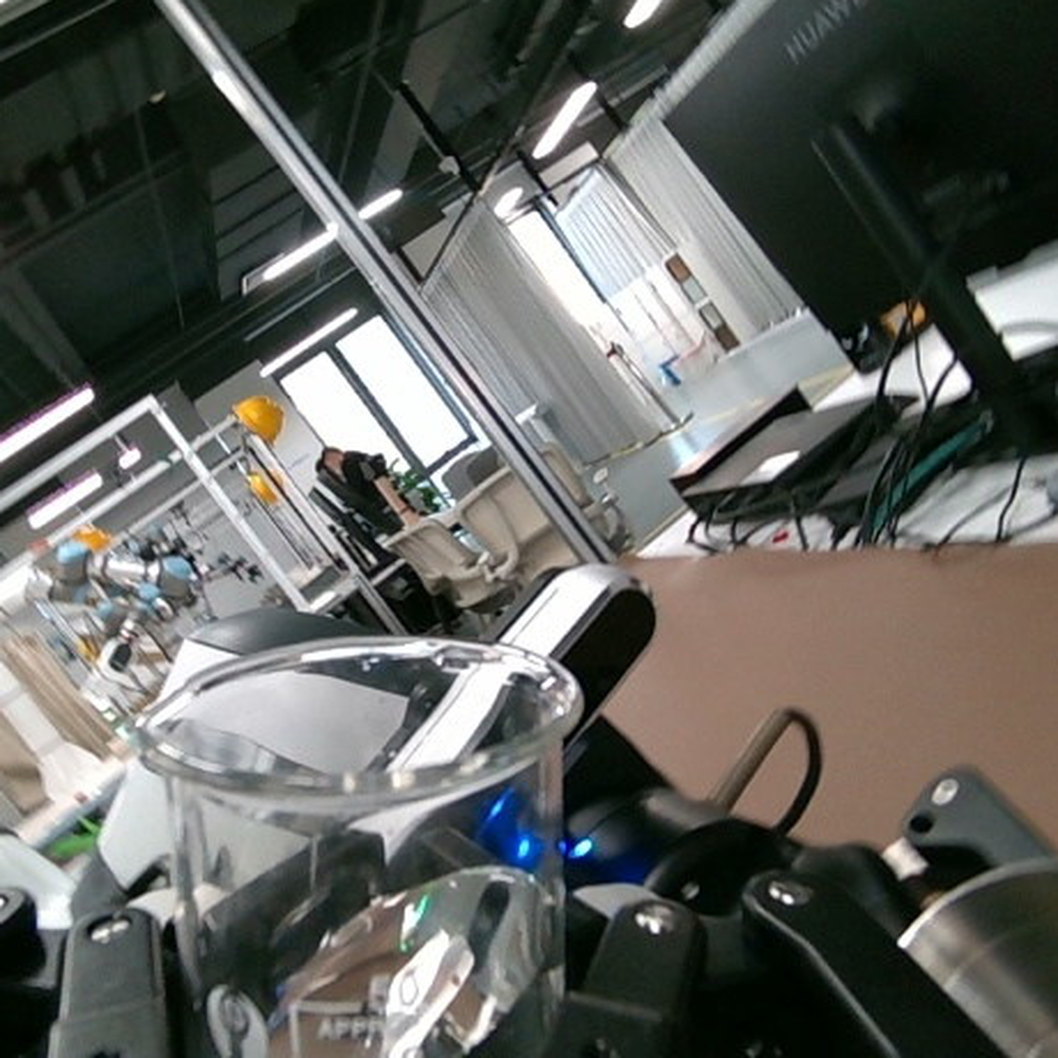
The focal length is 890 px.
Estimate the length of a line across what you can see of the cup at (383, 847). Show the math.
True size ≈ 4.6 cm
Edges: (175, 847), (560, 847)
Size in pixels = 560 - 175 = 385 px
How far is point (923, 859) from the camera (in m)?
0.218
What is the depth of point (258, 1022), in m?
0.088
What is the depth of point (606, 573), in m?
0.271
